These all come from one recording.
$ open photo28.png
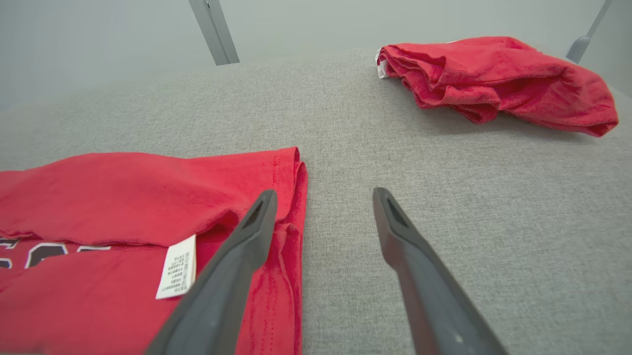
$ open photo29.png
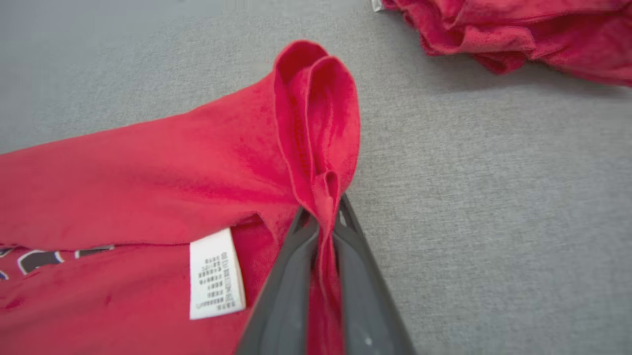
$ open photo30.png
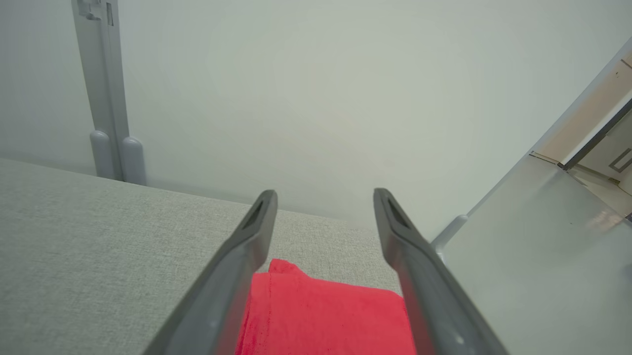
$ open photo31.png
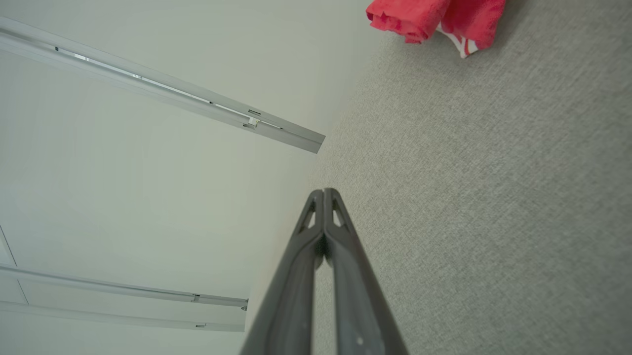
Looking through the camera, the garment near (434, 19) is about 14.9cm away.
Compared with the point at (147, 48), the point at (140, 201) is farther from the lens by 25.7cm.
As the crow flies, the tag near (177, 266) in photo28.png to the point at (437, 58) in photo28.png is 22.7cm.
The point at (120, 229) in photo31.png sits 91.6cm from the camera.
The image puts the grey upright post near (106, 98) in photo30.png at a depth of 47.9cm.
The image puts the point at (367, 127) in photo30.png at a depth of 56.6cm.
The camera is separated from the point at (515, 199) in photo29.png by 13.1cm.
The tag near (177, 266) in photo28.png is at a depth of 14.3cm.
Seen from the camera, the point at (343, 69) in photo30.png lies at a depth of 49.0cm.
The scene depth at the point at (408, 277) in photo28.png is 7.0cm.
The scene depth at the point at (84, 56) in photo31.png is 58.6cm.
